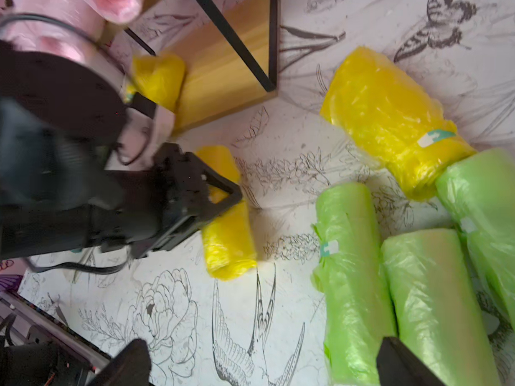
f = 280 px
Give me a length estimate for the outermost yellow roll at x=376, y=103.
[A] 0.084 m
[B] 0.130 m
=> B
